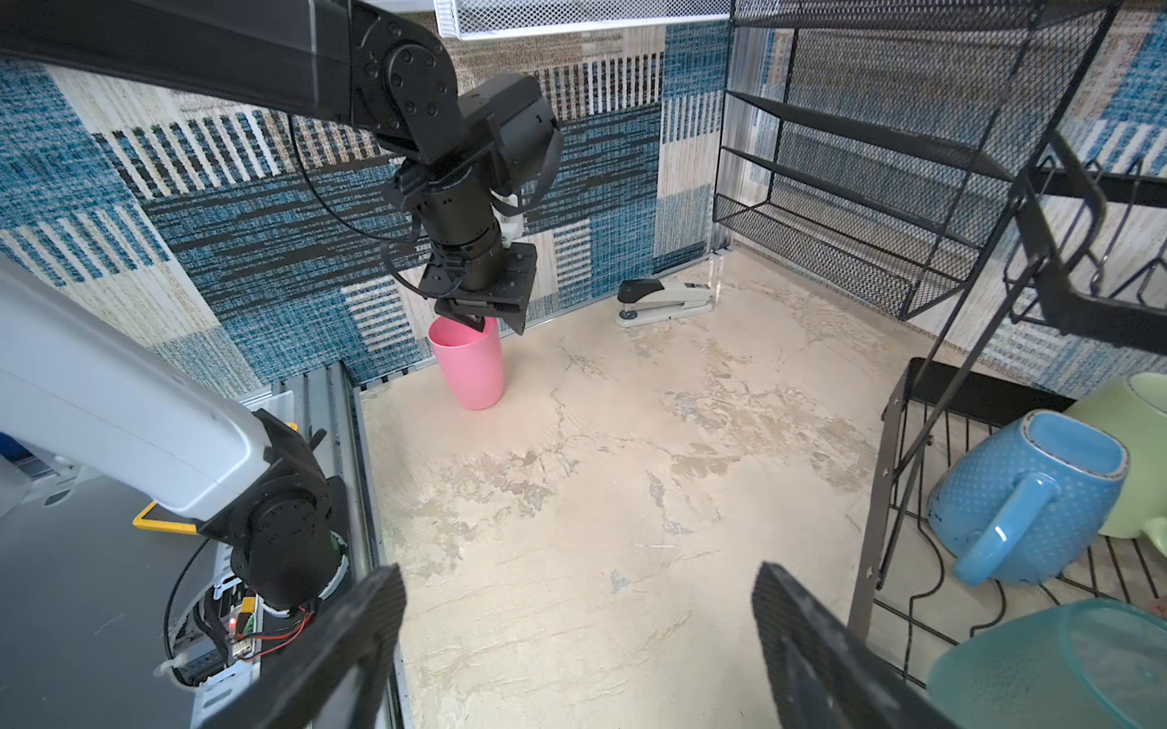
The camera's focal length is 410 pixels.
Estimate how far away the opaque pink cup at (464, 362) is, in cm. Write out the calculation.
Physical size ≈ 7.2 cm
Edge pixels: (440, 366), (502, 356)
Size in pixels = √((502 − 440)² + (366 − 356)²) = 63 px
Depth = focal length × physical size / size in pixels = 410 × 7.2 / 63 = 46.9 cm
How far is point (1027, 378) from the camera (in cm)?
50.1
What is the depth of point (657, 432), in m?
0.476
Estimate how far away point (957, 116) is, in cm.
48.4
